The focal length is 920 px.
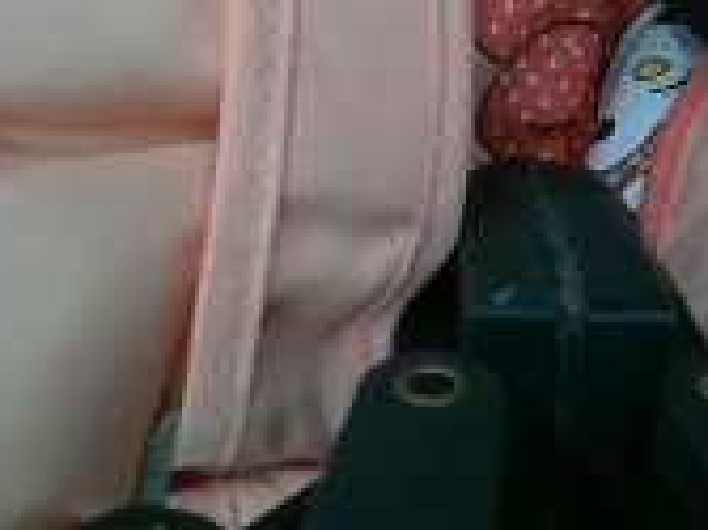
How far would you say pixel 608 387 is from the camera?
0.253 ft

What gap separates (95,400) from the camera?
0.085 metres

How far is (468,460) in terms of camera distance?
0.205 ft

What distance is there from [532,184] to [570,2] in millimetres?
33

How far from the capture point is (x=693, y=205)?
0.326 ft

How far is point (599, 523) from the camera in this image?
0.081 meters

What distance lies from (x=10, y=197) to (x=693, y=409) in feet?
0.199

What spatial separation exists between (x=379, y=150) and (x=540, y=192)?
2.0cm

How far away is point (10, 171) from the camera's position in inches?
3.38

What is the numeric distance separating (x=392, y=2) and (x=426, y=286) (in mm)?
28

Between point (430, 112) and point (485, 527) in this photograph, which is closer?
point (485, 527)

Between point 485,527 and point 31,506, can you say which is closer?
point 485,527

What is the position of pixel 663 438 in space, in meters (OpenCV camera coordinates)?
(0.023, 0.013, 0.068)

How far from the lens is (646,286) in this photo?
0.079 metres

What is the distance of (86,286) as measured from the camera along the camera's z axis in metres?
0.084

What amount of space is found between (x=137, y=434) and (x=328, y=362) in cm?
1.8

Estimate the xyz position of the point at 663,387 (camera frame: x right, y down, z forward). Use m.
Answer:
(0.023, 0.009, 0.069)

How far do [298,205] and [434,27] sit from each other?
0.022m

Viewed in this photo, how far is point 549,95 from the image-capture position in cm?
11.5

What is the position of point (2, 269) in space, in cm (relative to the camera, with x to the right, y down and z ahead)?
(-3.0, 0.0, 8.3)
